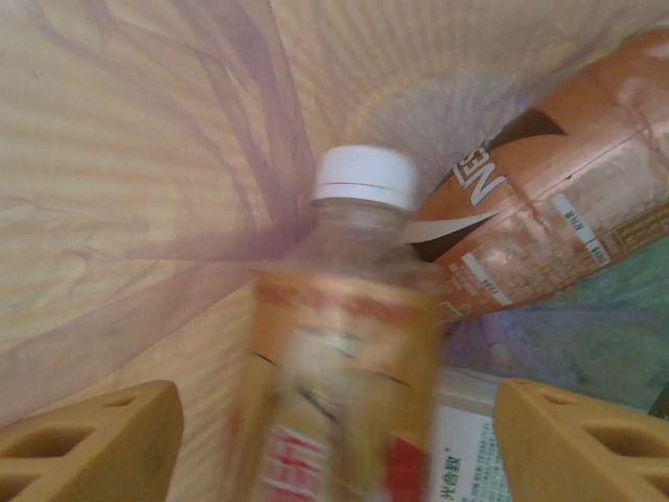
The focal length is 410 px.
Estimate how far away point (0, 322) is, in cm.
6.6
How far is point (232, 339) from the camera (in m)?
0.128
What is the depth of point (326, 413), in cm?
10.4
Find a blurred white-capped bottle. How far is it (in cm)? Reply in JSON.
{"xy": [345, 346], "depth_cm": 10.5}
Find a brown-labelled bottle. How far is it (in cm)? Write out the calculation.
Pixel: (554, 209)
Edge pixels: (524, 112), (605, 267)
Apparent size = √((605 - 524)² + (267 - 112)²) = 175 px
True size ≈ 5.7 cm
Depth = focal length × true size / apparent size = 410 × 5.7 / 175 = 13.4 cm
